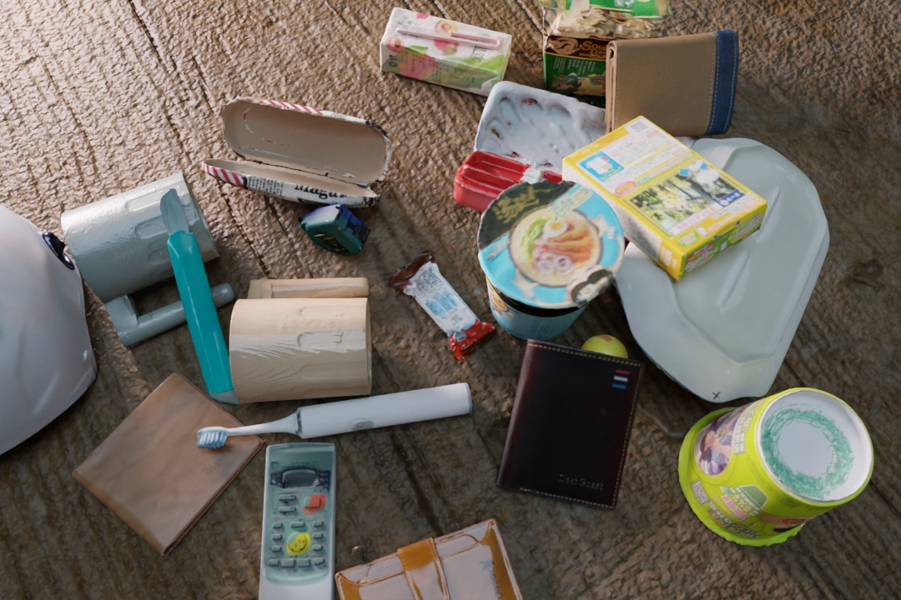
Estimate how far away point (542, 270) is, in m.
0.566
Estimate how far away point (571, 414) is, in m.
0.598
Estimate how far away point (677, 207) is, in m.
0.589
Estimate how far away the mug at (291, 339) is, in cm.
63.1
